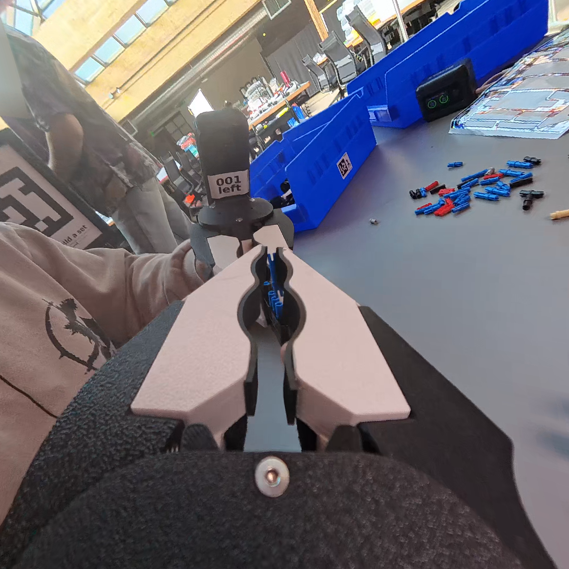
> Estimate the depth separation of pixel column 533, row 3 relative to pixel column 526, row 179. Report lengths in inches. Round it. Just the number.
8
> Which sits further from the lens, pixel column 548, row 486 or pixel column 235, row 174?
pixel column 235, row 174
> Need depth of pixel column 277, row 134 from the camera. Report lengths in inches. Round it. Just the number.
105
